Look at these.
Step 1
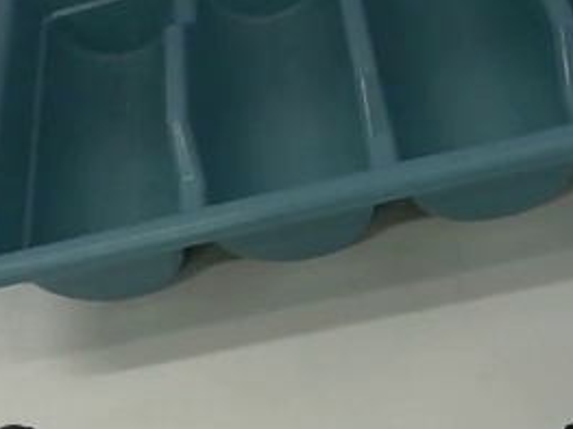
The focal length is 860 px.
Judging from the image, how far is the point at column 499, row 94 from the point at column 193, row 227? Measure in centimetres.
23.1 centimeters
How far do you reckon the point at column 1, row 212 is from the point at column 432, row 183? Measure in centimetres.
26.9 centimeters
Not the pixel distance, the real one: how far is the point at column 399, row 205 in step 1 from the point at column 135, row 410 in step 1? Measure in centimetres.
21.2 centimeters
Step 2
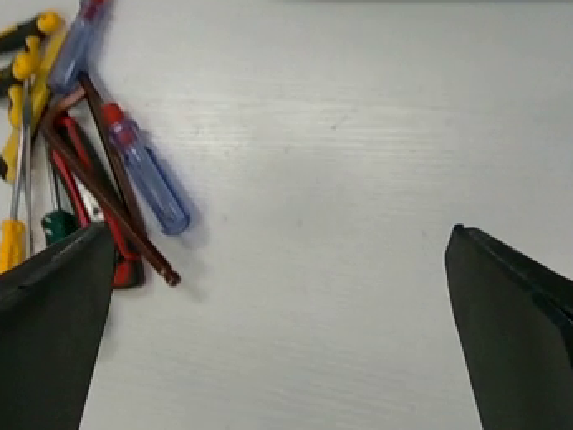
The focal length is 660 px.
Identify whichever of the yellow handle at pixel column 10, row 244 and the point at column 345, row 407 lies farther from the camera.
the yellow handle at pixel column 10, row 244
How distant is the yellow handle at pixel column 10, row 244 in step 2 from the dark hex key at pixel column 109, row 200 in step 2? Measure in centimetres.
8.8 centimeters
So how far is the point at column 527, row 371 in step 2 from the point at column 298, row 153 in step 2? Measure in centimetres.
34.5 centimeters
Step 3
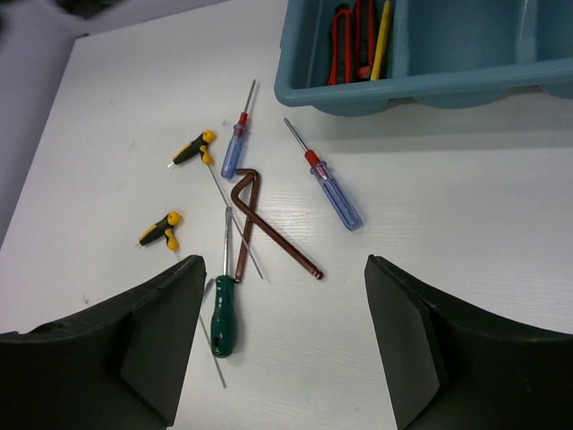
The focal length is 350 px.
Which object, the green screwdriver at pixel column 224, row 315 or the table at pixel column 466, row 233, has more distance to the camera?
the green screwdriver
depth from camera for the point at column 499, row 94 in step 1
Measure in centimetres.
57.2 centimeters
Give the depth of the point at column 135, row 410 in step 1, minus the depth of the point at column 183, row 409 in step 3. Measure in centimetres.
8.3 centimeters
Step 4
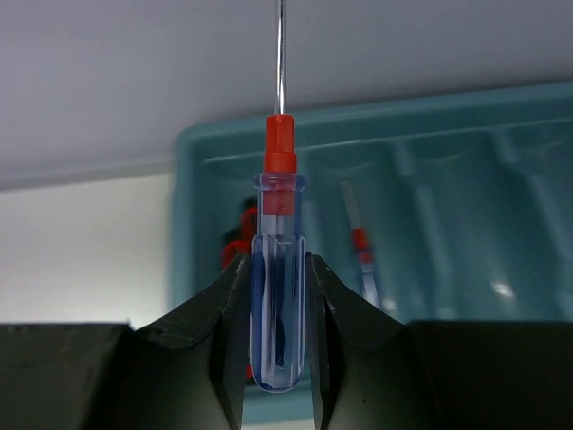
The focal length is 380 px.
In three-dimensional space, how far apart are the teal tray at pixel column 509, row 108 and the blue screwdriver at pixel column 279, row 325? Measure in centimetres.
42.4 centimeters
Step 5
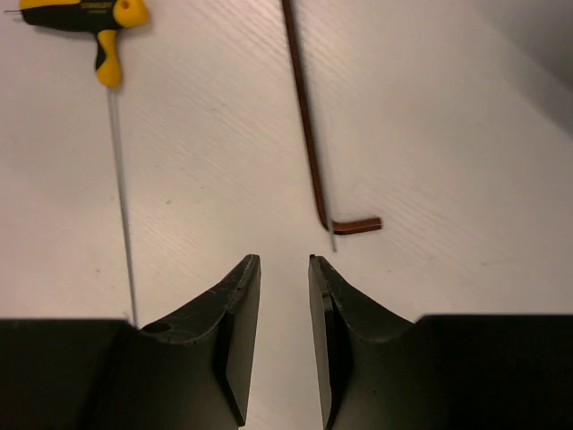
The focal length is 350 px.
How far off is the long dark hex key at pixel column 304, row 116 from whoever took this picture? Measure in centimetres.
22.2 centimeters
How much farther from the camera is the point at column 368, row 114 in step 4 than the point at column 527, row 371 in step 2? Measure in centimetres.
31.9 centimeters
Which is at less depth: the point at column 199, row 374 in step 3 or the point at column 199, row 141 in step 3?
the point at column 199, row 374 in step 3
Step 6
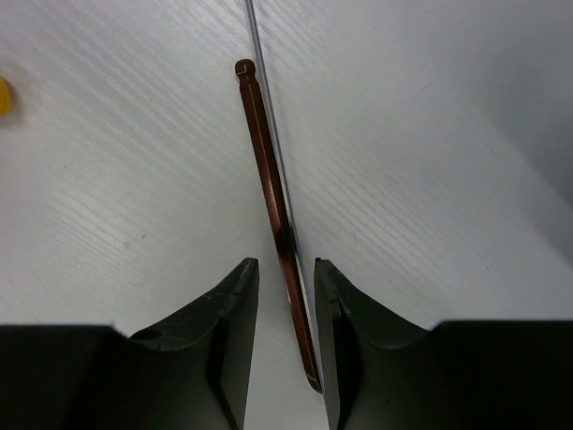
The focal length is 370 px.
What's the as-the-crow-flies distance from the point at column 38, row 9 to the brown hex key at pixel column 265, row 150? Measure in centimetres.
9.8 centimeters
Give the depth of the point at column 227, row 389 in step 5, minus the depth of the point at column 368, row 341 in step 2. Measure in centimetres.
-32.7 centimeters
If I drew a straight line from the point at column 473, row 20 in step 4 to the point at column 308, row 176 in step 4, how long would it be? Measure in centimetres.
22.7 centimeters
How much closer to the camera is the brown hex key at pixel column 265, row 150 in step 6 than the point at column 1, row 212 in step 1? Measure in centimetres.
38.8 centimeters
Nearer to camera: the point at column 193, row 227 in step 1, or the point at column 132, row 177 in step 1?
the point at column 193, row 227 in step 1
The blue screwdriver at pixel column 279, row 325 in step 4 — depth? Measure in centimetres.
12.7 centimeters
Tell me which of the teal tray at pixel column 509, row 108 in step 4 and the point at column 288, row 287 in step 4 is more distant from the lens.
the teal tray at pixel column 509, row 108 in step 4
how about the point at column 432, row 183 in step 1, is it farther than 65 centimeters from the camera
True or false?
false
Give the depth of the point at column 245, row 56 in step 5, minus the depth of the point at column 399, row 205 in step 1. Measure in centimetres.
-34.2 centimeters
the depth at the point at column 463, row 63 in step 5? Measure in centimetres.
21.5 centimeters
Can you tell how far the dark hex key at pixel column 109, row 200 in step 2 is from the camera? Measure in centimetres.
45.3 centimeters
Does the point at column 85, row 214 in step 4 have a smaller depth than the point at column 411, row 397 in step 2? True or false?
false
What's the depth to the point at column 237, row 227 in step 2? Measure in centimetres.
44.2 centimeters
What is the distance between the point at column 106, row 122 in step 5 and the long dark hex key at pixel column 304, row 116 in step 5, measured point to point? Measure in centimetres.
13.0 centimeters
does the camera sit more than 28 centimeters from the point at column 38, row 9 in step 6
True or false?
false
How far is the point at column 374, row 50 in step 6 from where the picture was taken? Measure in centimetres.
15.1 centimeters
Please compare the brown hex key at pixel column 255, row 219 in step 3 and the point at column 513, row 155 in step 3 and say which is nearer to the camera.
the point at column 513, row 155 in step 3
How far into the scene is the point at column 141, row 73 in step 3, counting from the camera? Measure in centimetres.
67.5 centimeters
